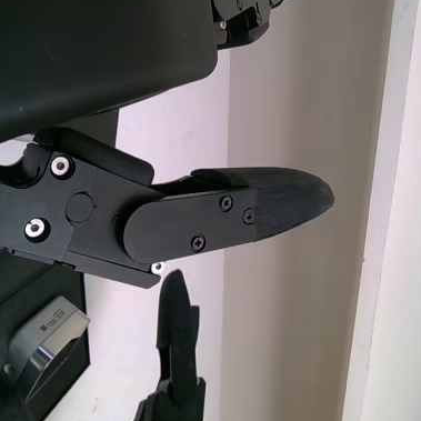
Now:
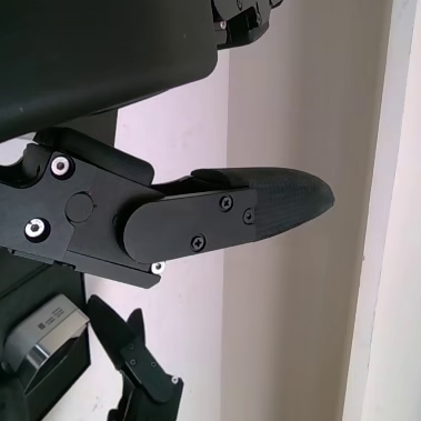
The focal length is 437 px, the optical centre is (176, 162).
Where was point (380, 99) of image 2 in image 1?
[380, 100]
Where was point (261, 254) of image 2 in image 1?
[261, 256]
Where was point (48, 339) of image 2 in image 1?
[50, 341]
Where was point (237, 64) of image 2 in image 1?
[237, 65]
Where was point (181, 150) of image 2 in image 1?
[182, 151]
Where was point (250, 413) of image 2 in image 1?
[249, 415]
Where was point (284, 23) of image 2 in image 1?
[284, 24]
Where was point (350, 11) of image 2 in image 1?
[351, 13]
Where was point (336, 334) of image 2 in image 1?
[335, 336]
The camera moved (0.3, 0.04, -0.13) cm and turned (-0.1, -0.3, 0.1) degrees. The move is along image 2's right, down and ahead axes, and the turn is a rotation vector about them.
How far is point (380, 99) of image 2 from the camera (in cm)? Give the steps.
Same point in image 1: (380, 100)
Lens distortion: small
With the camera's turn undone = (380, 100) rotated by (0.1, 0.3, -0.1) degrees = (383, 99)
Shift in x = 383 - 380 = 3 px, too small to triangulate
Depth ≈ 58.5 cm
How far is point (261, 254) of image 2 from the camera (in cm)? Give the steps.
Same point in image 1: (261, 256)
Lens distortion: small
With the camera's turn undone = (261, 256) rotated by (0.1, 0.3, -0.1) degrees = (264, 255)
Shift in x = 264 - 261 = 3 px, too small to triangulate
Depth ≈ 71.3 cm
